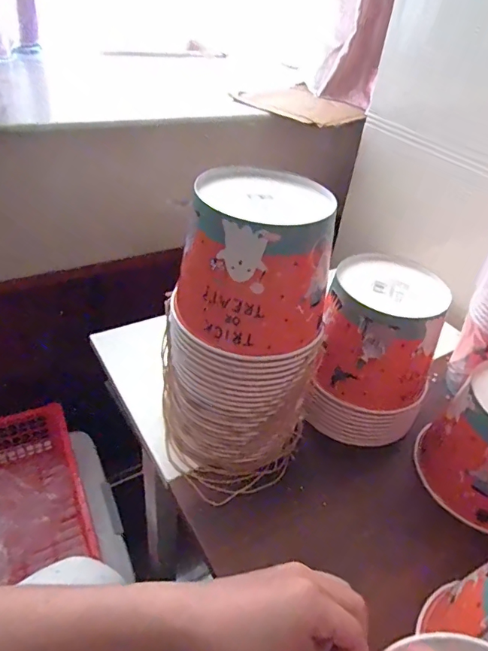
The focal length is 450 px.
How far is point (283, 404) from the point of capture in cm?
49.4

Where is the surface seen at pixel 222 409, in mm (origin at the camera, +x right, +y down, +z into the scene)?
(-23, 93, 500)

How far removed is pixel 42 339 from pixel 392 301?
667 millimetres

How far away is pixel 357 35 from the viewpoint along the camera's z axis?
42.30 inches

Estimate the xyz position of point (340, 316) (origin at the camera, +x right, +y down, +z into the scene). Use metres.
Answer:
(0.112, -0.011, 0.521)

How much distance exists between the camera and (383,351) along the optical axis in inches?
19.75

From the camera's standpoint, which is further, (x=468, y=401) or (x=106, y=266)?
(x=106, y=266)

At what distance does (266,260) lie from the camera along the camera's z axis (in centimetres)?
38.6

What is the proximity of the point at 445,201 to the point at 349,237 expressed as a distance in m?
0.239

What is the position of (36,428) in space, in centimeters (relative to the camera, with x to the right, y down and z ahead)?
(-43.1, 21.4, 94.2)

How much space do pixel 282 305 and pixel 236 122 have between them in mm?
691

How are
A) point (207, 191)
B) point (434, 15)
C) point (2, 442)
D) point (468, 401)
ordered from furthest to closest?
point (2, 442) → point (434, 15) → point (468, 401) → point (207, 191)

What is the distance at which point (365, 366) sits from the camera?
0.519m

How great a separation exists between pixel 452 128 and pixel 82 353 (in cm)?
86.0

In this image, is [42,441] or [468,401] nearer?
[468,401]

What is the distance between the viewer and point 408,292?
0.535 metres

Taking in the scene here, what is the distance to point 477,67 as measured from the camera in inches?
31.14

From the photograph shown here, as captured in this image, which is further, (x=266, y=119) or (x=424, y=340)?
(x=266, y=119)

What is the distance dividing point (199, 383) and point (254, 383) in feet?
0.209

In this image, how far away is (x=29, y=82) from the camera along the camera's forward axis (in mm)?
1421

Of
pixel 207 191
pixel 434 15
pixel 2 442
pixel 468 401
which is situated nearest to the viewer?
pixel 207 191

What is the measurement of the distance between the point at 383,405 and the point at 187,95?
183.7 cm

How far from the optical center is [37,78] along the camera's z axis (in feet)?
4.737
